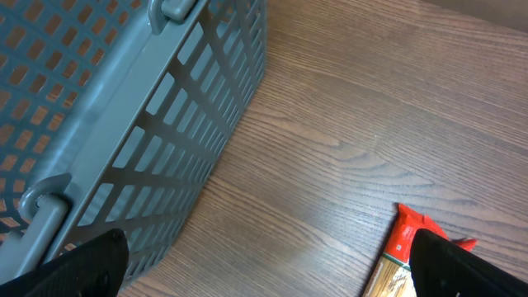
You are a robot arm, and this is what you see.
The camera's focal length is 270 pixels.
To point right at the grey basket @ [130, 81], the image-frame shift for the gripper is up.
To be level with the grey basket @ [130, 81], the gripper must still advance 7 cm.
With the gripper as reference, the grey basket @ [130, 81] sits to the left.
